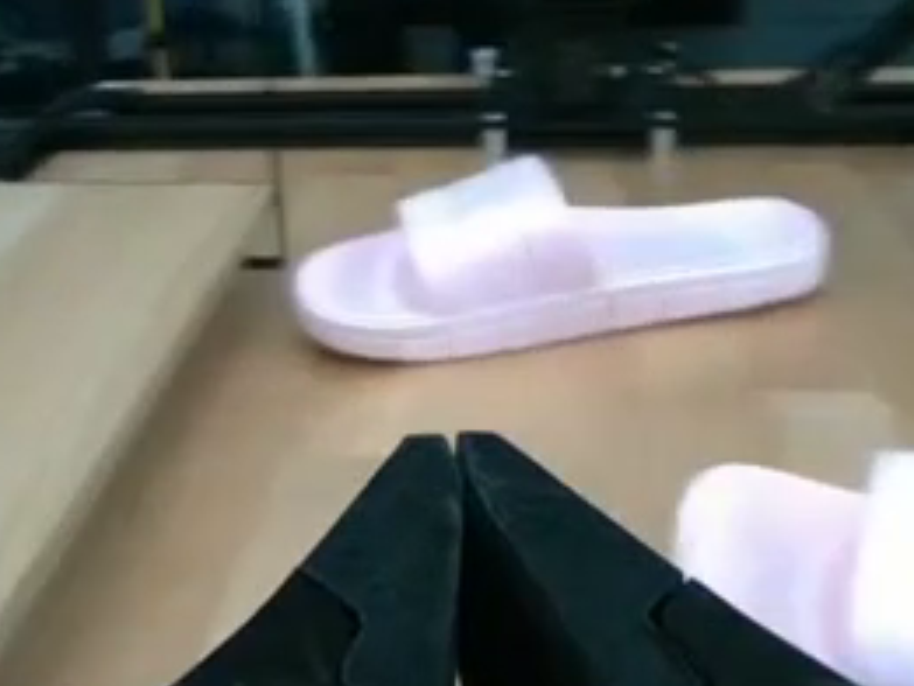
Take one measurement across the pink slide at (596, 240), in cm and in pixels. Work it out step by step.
Real size: about 25.4 cm
Endpoints: (297, 292), (797, 206)
Apparent size = sqrt((797 - 297)^2 + (292 - 206)^2) = 507 px
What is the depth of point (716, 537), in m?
0.344
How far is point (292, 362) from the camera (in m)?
0.532
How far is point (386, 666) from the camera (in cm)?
6.2
